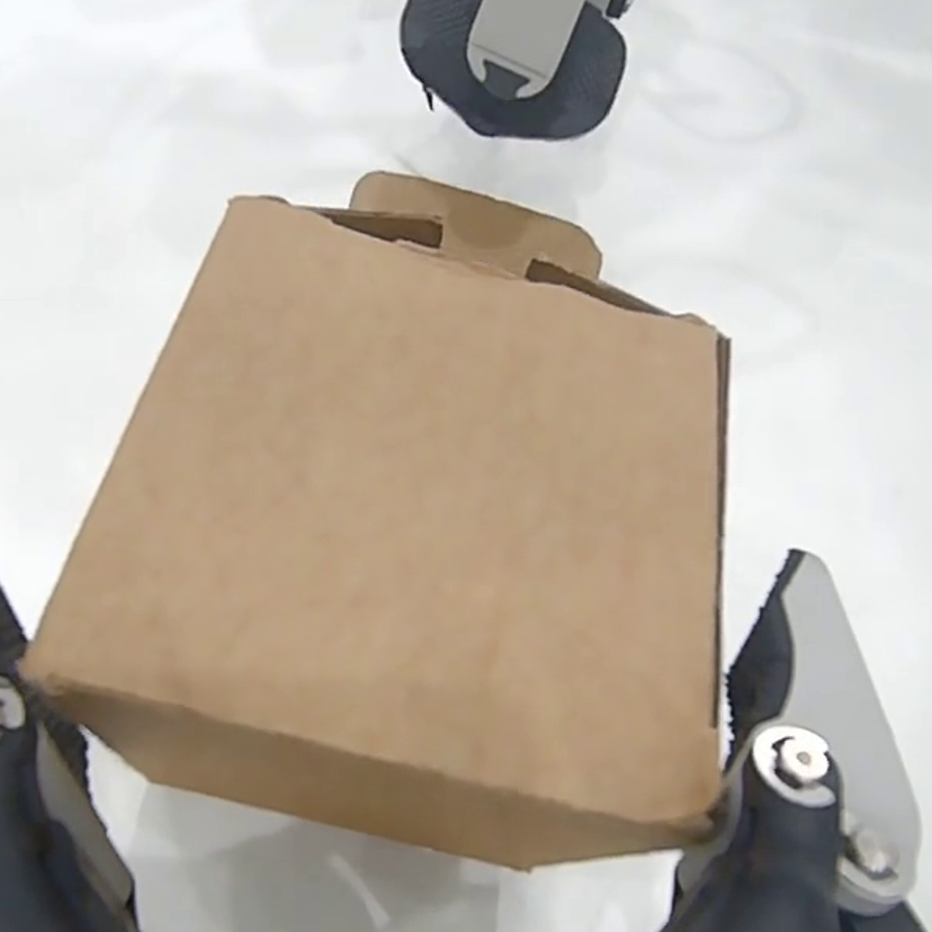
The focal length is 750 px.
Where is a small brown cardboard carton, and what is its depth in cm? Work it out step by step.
Location: (414, 530)
Edge pixels: (121, 441), (722, 585)
Size in the image = √((722 - 121)² + (585 - 441)²) = 618 px
Real size ≈ 8.0 cm
Distance from the camera = focal length × real size / size in the image = 750 × 8.0 / 618 = 9.7 cm
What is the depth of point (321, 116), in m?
0.247
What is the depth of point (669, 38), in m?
0.299
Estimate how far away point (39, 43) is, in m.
0.245
